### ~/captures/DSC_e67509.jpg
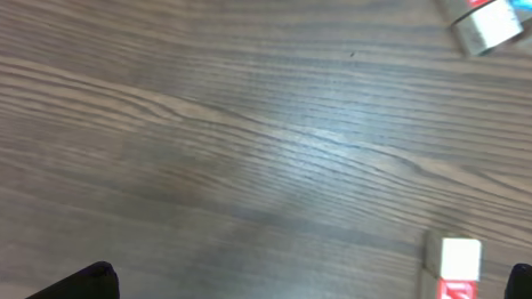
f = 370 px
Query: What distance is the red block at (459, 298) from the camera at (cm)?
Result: ~26.2 cm.
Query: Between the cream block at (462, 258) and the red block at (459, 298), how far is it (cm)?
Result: ~3.0 cm.
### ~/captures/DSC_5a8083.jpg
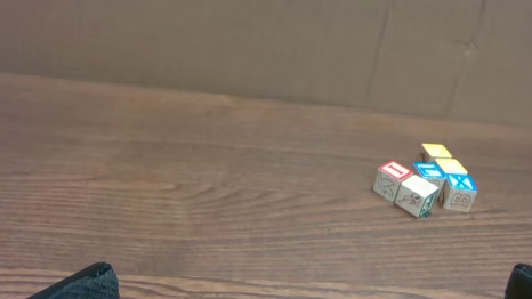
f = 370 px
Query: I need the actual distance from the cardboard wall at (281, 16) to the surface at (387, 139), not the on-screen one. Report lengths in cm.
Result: ~24.0 cm.
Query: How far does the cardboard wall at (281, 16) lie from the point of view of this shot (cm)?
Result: ~55.1 cm.
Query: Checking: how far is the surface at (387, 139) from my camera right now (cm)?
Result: ~52.3 cm.
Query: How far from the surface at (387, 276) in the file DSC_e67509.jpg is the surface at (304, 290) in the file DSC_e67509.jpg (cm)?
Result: ~6.9 cm.
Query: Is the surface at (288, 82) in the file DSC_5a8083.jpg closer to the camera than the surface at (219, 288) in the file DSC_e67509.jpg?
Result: No.
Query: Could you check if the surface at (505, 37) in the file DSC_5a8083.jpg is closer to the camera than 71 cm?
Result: Yes.
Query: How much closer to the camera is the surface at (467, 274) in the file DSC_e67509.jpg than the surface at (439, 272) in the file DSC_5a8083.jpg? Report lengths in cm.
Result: 5.0 cm.
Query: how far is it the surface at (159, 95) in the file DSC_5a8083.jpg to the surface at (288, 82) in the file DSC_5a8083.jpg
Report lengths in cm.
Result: ~20.2 cm.
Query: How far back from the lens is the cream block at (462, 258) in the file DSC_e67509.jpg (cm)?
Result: ~26.3 cm.
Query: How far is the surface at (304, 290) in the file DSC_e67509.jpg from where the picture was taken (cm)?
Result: ~29.1 cm.
